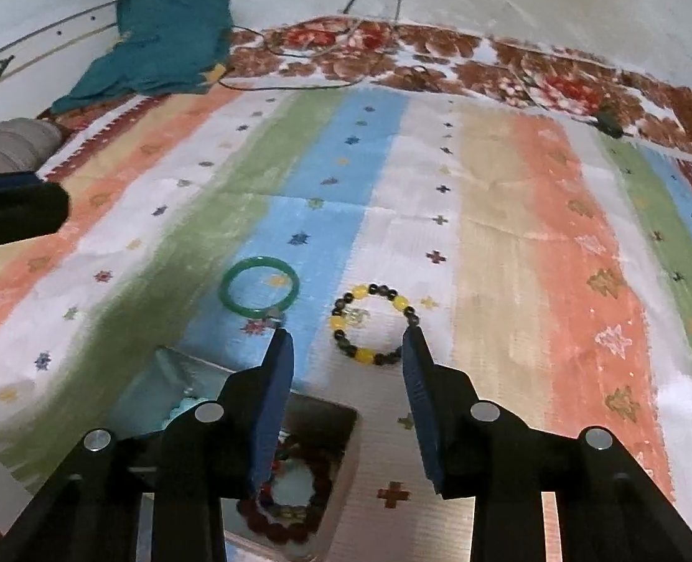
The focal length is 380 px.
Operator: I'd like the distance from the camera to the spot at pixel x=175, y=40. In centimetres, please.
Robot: It's 76 centimetres away.
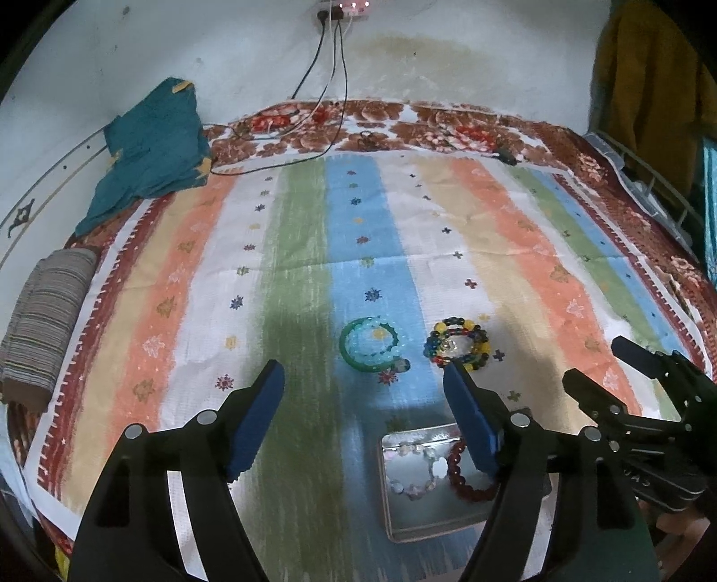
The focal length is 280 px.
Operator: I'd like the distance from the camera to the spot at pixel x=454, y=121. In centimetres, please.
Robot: It's 77 centimetres away.
